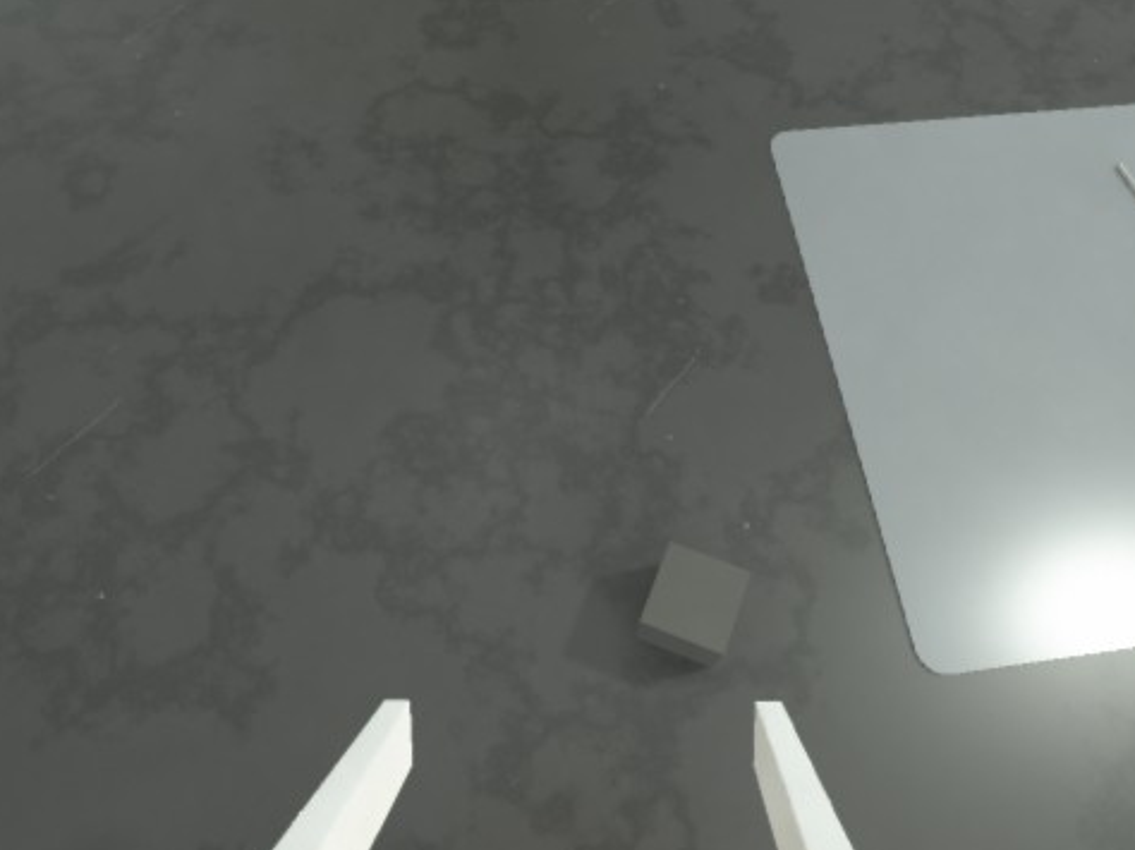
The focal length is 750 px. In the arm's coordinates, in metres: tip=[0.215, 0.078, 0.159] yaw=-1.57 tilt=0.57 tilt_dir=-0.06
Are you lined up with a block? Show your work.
Block: at (693, 604)
Spot straight below the gripper: (589, 750)
Offset right in the image ≈ 0.033 m
Offset up in the image ≈ 0.043 m
Image right, in the arm's axes = (cos(yaw), sin(yaw)) = (cos(-1.57), sin(-1.57)) = (0.001, -1.000)
Image up, in the arm's axes = (-sin(yaw), cos(yaw)) = (1.000, 0.001)
Move = offset right * image right + offset up * image up = 0.033 * (0.001, -1.000) + 0.043 * (1.000, 0.001) = (0.043, -0.033) m
Target = tip + move = (0.215, 0.078) + (0.043, -0.033) = (0.258, 0.045) m
Distance to move = sqrt(0.043^2 + (-0.033)^2) = 0.054 m
Lined up (within 0.02 m)? 0.054 >= 0.02, so no
